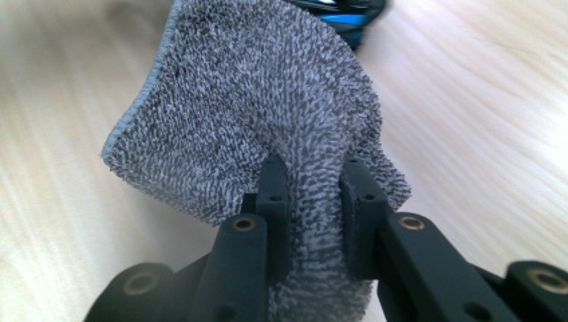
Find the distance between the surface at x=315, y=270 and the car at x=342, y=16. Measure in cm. 16.0
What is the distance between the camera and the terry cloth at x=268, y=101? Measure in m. 0.101
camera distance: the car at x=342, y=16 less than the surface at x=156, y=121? nope
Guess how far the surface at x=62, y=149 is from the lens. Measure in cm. 18.0
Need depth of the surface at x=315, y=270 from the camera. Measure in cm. 8.1
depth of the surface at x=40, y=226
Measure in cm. 16.1
